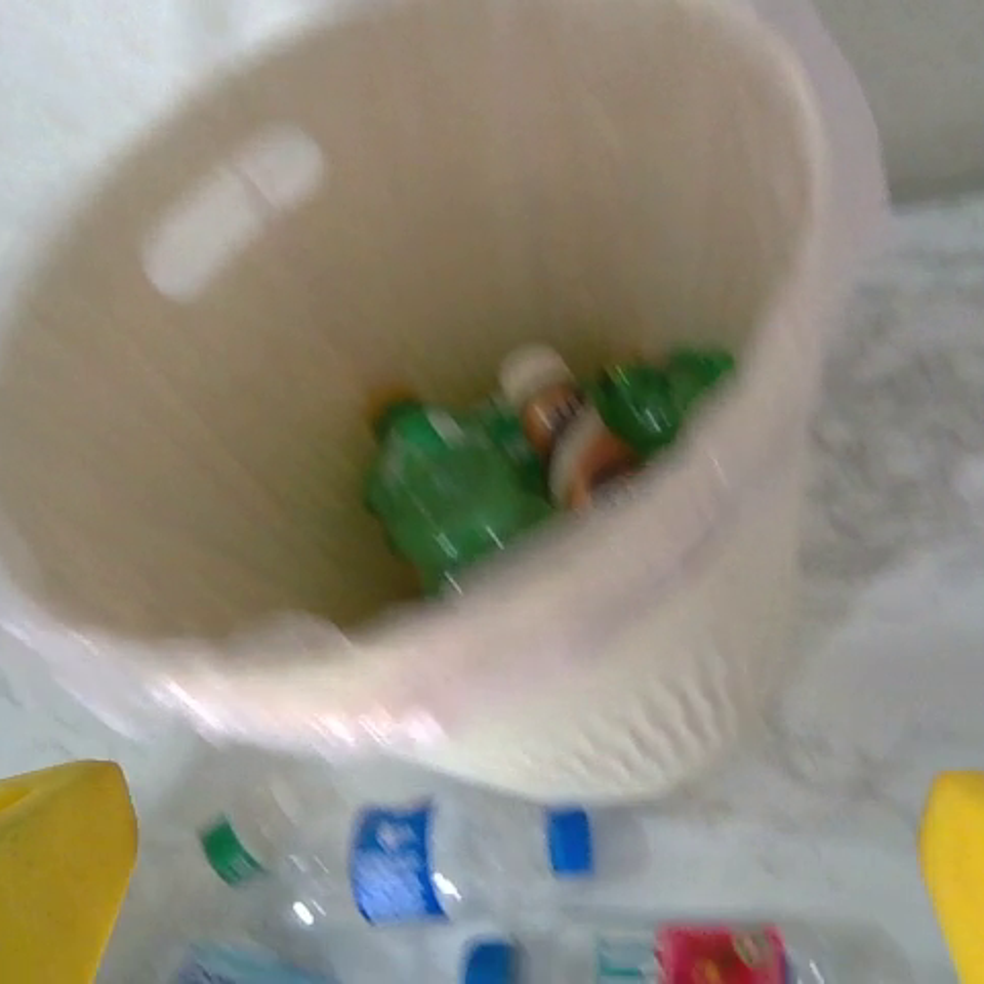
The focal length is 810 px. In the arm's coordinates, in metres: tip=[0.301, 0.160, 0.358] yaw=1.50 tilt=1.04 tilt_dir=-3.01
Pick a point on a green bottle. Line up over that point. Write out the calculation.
Green bottle: at (642, 398)
Spot straight below the gripper: (758, 958)
Offset right in the picture ≈ -0.011 m
Offset up in the picture ≈ 0.216 m
Picture right, in the arm's axes = (cos(yaw), sin(yaw)) = (cos(1.50), sin(1.50)) = (0.071, 0.997)
Picture up, in the arm's axes = (-sin(yaw), cos(yaw)) = (-0.997, 0.071)
Move = offset right * picture right + offset up * picture up = -0.011 * (0.071, 0.997) + 0.216 * (-0.997, 0.071) = (-0.216, 0.004) m
Target = tip + move = (0.301, 0.160) + (-0.216, 0.004) = (0.085, 0.164) m
Length of the move = sqrt((-0.216)^2 + 0.004^2) = 0.216 m
Lined up before the move (within 0.02 m)? 0.216 >= 0.02, so no
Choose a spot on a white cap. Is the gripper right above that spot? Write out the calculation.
White cap: at (534, 367)
Spot straight below the gripper: (758, 958)
Offset right in the picture ≈ -0.059 m
Offset up in the picture ≈ 0.237 m
Picture right, in the arm's axes = (cos(yaw), sin(yaw)) = (cos(1.50), sin(1.50)) = (0.071, 0.997)
Picture up, in the arm's axes = (-sin(yaw), cos(yaw)) = (-0.997, 0.071)
Move = offset right * picture right + offset up * picture up = -0.059 * (0.071, 0.997) + 0.237 * (-0.997, 0.071) = (-0.240, -0.042) m
Target = tip + move = (0.301, 0.160) + (-0.240, -0.042) = (0.061, 0.118) m
Length of the move = sqrt((-0.240)^2 + (-0.042)^2) = 0.244 m
Lined up (within 0.02 m)? 0.244 >= 0.02, so no
